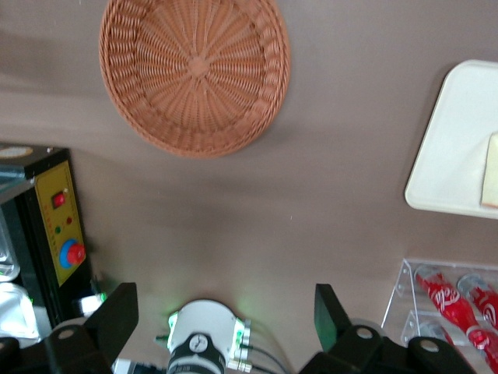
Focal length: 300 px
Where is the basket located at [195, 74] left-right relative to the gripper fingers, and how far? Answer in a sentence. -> The horizontal offset in the image from the tool tip to the basket located at [195, 74] is 0.079 m to the left.
